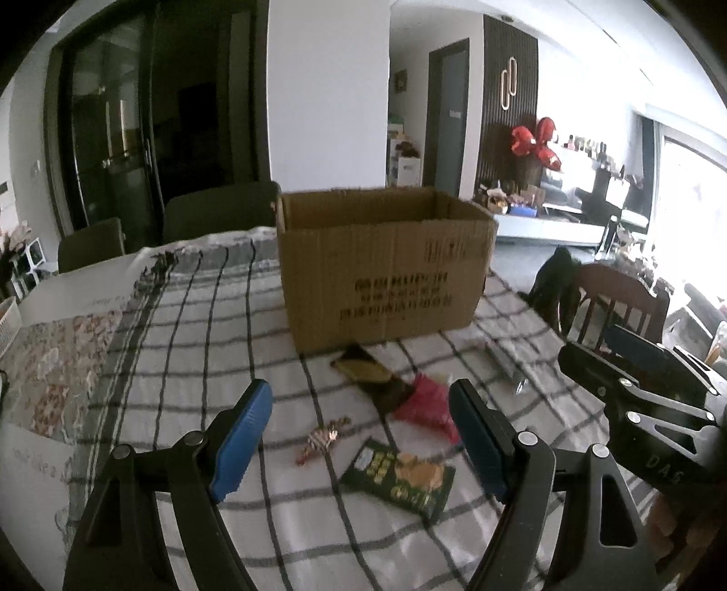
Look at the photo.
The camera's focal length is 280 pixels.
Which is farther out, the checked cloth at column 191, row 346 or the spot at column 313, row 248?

checked cloth at column 191, row 346

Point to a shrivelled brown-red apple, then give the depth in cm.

Not in view

